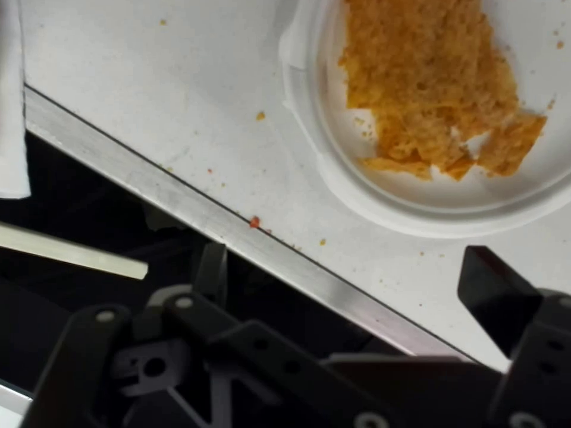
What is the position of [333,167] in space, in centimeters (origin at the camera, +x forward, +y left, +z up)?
(18.1, -1.9, 1.9)

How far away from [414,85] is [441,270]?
9.7cm

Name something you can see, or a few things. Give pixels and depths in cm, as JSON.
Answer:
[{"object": "bin", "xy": [138, 173], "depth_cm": 19.6}]

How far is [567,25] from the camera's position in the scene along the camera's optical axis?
0.177 m

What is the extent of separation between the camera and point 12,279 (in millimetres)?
223

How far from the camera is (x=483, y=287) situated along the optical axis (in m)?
0.147

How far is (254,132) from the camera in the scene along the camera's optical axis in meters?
0.192

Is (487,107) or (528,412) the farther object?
(487,107)

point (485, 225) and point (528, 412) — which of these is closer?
point (528, 412)

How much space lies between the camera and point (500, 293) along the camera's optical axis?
137mm

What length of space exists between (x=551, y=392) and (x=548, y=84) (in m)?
0.150

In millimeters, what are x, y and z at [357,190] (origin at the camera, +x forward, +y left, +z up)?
(186, -30, 10)

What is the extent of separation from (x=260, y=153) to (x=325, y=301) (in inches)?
3.33

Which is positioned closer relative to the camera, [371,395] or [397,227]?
[371,395]

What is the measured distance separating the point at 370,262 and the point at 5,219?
0.594ft

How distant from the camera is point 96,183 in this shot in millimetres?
199

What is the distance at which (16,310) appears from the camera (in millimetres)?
229

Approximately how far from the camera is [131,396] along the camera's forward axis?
10.9 cm
